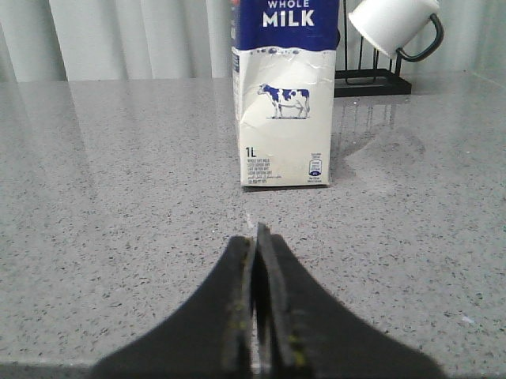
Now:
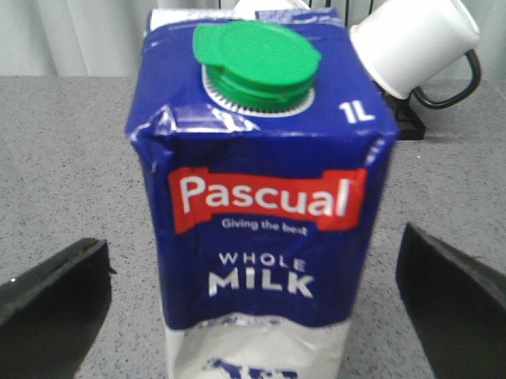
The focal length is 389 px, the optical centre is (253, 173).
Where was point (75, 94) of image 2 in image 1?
[144, 85]
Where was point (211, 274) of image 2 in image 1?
[264, 13]
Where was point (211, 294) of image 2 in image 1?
[264, 25]
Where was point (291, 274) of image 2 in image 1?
[303, 11]
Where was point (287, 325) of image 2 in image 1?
[302, 53]
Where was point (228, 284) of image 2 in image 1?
[272, 23]
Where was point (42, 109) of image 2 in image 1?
[121, 91]
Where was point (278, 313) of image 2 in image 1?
[297, 46]
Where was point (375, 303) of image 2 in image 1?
[368, 151]
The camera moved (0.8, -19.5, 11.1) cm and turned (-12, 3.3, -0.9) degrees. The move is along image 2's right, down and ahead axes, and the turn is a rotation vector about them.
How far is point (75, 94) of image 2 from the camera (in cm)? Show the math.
Match in image 1: (144, 85)
Lens distortion: small
With the camera's turn undone = (144, 85) rotated by (12, -3.3, 0.9) degrees = (112, -11)
Parallax in y = -11 - 94 = -105 px
Pixels from centre = -11 - 173 = -184 px
Depth = (focal length * move down - pixels from centre * move ahead) / parallax = (389 * (-19.5) - (-184) * 11.1) / (-105) = (-7585.5 - (-2042.4)) / (-105) = -5543.1 / (-105) = 52.8 cm
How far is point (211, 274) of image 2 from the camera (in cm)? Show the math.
Match in image 1: (264, 13)
Lens distortion: small
With the camera's turn undone = (264, 13) rotated by (12, -3.3, 0.9) degrees = (245, -93)
Parallax in y = -93 - 274 = -367 px
Pixels from centre = -93 - 173 = -266 px
Depth = (focal length * move down - pixels from centre * move ahead) / parallax = (389 * (-19.5) - (-266) * 11.1) / (-367) = (-7585.5 - (-2952.6)) / (-367) = -4632.9 / (-367) = 12.6 cm
